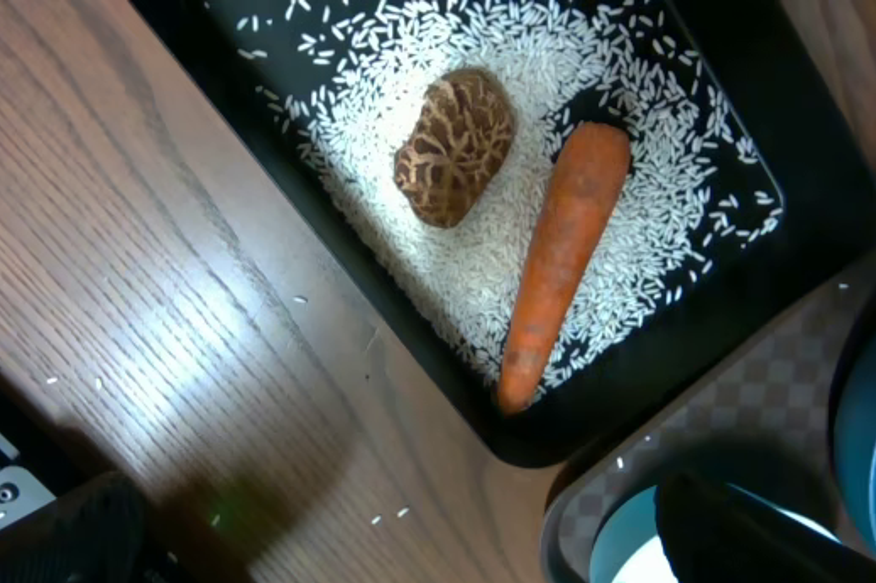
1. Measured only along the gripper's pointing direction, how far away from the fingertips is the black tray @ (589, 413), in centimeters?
Along the gripper's pointing direction, the black tray @ (589, 413) lies ahead of the fingertips by 14.2 centimeters.
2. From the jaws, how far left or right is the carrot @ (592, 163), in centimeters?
The side offset from the fingertips to the carrot @ (592, 163) works out to 7.8 centimeters to the right.
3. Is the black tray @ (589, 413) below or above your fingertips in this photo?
In the photo, the black tray @ (589, 413) is above the fingertips.
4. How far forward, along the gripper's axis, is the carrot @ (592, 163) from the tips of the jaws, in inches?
The approach-axis offset between the TCP and the carrot @ (592, 163) is 6.0 inches.
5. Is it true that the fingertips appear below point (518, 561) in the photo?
No.
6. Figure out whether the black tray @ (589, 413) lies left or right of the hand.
With respect to the fingers, the black tray @ (589, 413) is located on the right.
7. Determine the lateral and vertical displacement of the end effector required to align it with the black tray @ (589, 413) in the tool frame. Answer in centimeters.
The in-plane displacement from the gripper axis to the black tray @ (589, 413) amounts to 9.1 centimeters to the right and 8.9 centimeters down.
